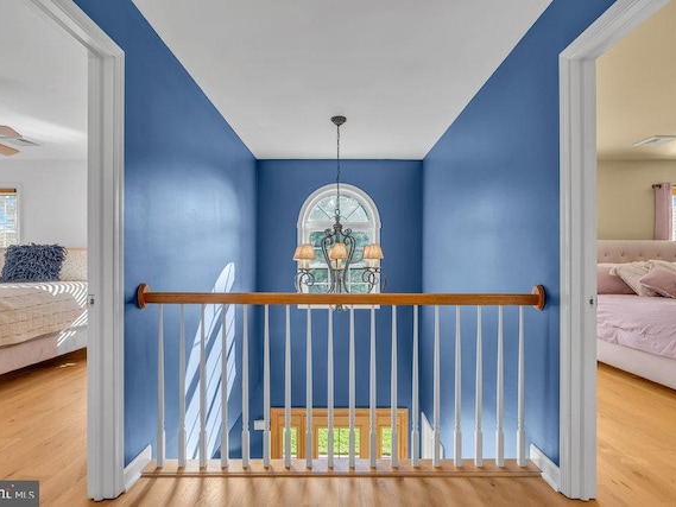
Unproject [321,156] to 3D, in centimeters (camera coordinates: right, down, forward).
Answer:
(-20, -120, 460)

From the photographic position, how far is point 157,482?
1.70 meters

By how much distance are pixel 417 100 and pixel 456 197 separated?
933mm

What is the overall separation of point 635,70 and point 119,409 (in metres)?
3.65

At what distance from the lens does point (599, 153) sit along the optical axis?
4.70 metres

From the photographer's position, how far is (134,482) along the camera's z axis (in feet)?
5.55

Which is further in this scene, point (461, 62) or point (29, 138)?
point (29, 138)

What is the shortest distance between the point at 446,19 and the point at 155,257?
1.92 metres

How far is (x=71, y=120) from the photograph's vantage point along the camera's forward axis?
351cm

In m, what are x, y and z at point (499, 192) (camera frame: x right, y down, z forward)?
(1.01, -0.38, 2.34)

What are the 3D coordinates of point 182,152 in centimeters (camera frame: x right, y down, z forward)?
(-97, -63, 232)

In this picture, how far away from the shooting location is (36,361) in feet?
11.1

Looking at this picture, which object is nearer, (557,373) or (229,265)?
(557,373)

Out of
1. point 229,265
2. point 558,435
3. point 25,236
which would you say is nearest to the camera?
point 558,435

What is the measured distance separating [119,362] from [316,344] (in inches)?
128

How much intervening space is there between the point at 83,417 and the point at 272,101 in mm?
2583

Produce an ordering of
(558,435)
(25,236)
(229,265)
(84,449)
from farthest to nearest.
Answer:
(25,236) → (229,265) → (84,449) → (558,435)

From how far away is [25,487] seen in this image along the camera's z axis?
1681 mm

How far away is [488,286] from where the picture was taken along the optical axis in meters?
2.52

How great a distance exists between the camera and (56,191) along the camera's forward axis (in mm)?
4885

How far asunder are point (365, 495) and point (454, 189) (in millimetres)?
2578

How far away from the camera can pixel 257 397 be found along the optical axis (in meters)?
4.59

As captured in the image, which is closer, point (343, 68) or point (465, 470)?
point (465, 470)
